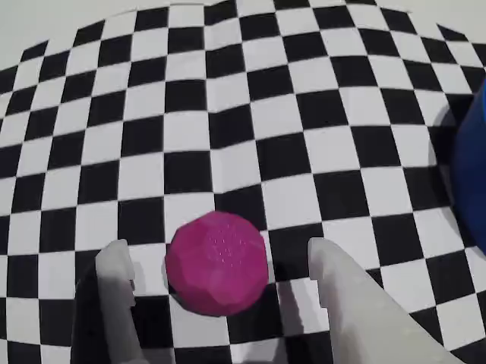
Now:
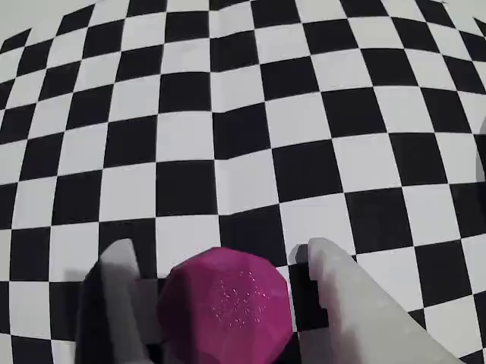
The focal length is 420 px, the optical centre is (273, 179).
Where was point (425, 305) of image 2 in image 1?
[381, 264]
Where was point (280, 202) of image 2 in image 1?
[262, 180]
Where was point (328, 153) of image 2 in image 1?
[300, 143]
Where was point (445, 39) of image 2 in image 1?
[406, 45]
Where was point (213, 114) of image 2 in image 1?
[209, 113]
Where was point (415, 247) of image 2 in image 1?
[372, 217]
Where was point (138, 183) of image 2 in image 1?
[149, 169]
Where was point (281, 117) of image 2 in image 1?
[263, 115]
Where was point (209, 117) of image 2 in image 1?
[206, 116]
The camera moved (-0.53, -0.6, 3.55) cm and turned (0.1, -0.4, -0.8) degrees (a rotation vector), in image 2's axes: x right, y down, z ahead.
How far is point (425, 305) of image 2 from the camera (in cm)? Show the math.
Match in image 1: (381, 264)
Lens distortion: too large to triangulate
Depth ~ 11.6 cm
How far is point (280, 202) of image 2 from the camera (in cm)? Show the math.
Match in image 1: (262, 180)
Lens distortion: small
With the camera's turn undone = (262, 180) rotated by (-0.1, 0.4, 0.8) degrees = (265, 181)
Shift in y = 181 - 202 = -21 px
Pixels from centre = 181 - 179 = 2 px
Depth = (focal length * move down - pixels from centre * move ahead) / shift = (420 * (-0.6) - 2 * 3.55) / (-21) = (-252 - 7.1) / (-21) = -259.1 / (-21) = 12.3 cm
